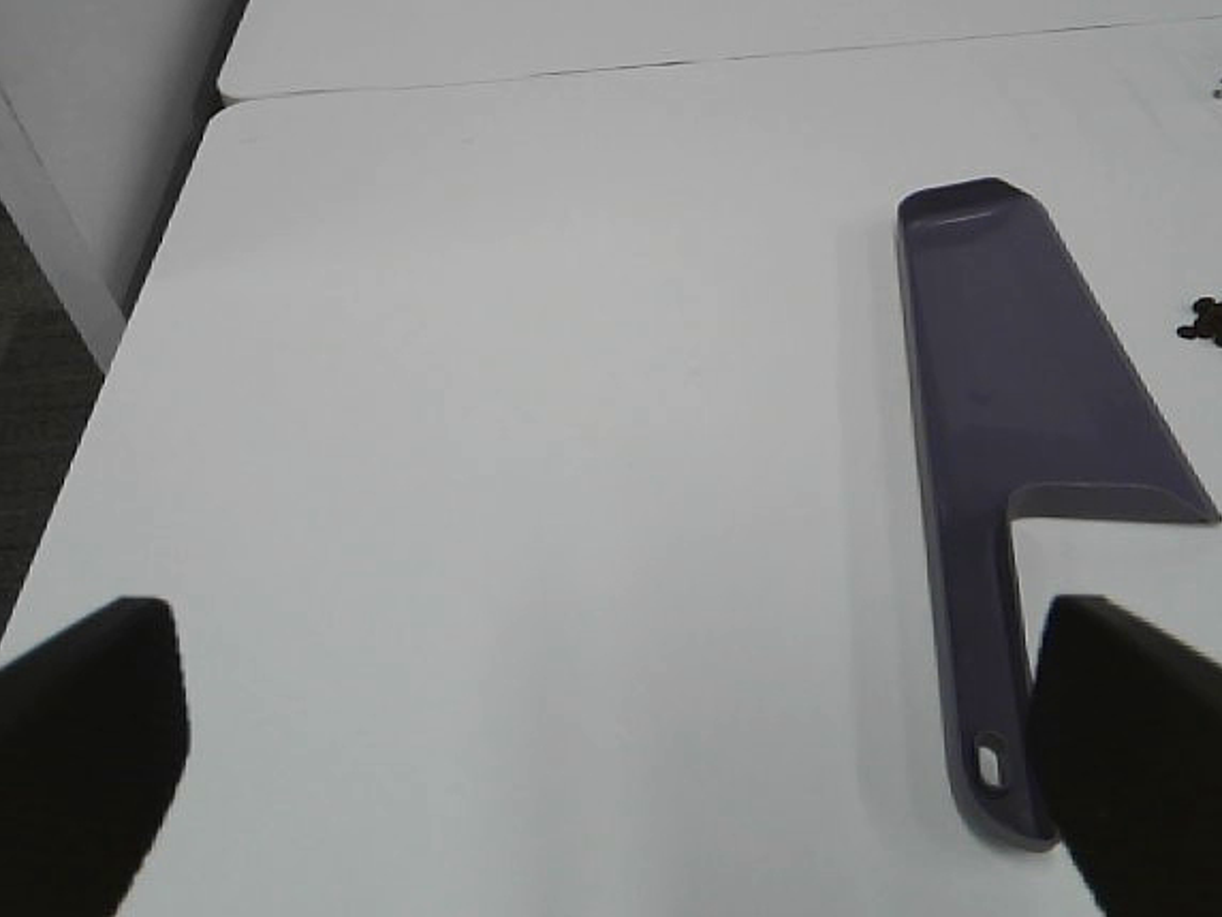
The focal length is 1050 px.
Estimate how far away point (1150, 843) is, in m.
0.100
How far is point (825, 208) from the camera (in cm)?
56.6
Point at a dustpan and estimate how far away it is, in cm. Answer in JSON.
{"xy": [1022, 377], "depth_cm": 47.6}
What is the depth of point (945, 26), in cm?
66.9
